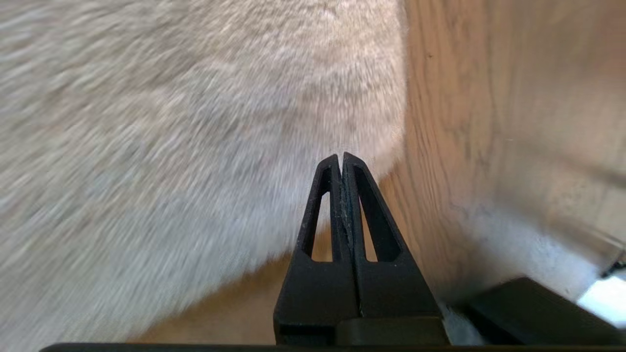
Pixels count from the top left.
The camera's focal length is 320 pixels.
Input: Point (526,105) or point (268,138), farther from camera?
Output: Point (526,105).
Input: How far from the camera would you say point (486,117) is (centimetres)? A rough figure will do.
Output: About 33 cm.
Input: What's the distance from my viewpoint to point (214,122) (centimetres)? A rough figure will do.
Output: About 17 cm.
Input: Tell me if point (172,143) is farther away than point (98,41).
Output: Yes.
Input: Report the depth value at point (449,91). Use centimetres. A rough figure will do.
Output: About 28 cm.
